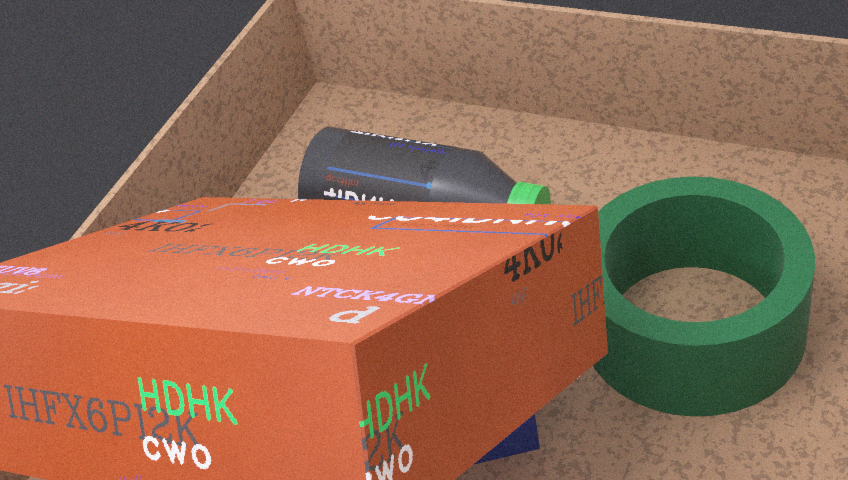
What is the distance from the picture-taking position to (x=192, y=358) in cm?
34.4

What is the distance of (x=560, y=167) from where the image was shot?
64.3cm

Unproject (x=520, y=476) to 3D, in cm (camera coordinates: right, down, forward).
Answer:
(4.1, 10.0, 51.0)

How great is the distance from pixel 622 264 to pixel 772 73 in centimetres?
12.8

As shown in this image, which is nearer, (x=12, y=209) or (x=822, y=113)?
(x=822, y=113)

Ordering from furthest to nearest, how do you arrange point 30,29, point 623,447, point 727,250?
point 30,29
point 727,250
point 623,447

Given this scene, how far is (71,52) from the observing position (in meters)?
0.80

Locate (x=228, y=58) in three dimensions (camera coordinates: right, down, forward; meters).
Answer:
(-0.104, -0.096, 0.638)

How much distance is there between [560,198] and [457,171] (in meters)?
0.08

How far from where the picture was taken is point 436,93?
2.289ft

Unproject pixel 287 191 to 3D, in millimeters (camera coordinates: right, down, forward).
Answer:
(-75, -27, 663)

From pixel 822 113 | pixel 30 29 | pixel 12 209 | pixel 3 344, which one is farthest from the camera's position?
pixel 30 29

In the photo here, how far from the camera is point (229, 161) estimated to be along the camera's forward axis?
0.66 metres

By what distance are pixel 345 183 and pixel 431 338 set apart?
0.841 feet

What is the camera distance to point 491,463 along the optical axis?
0.52m

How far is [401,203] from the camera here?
0.48 meters

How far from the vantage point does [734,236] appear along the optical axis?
1.816ft

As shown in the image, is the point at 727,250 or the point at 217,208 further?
the point at 727,250

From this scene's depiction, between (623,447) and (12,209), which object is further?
(12,209)

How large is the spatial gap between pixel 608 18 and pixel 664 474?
0.780 feet

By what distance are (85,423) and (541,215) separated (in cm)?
17.4

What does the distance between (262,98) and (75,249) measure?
235 millimetres

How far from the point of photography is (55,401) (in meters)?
0.38
